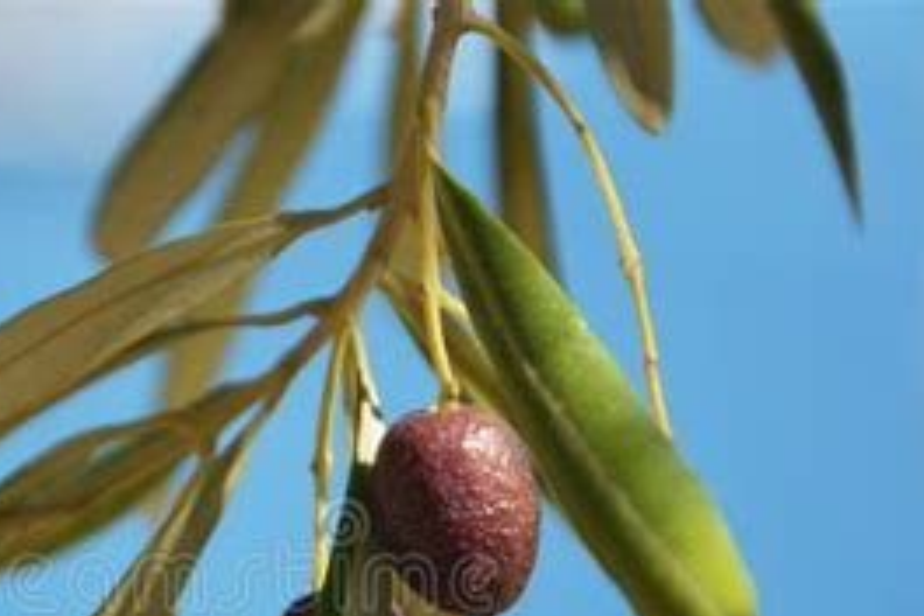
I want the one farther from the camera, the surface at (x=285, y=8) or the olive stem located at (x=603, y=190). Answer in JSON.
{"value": "surface at (x=285, y=8)"}
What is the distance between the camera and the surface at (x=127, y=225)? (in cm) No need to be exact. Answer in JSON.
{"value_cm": 42}
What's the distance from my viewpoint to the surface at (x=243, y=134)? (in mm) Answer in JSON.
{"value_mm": 436}
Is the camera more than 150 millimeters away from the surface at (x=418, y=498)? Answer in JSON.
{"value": true}
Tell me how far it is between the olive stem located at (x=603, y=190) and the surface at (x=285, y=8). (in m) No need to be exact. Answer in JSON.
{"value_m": 0.11}
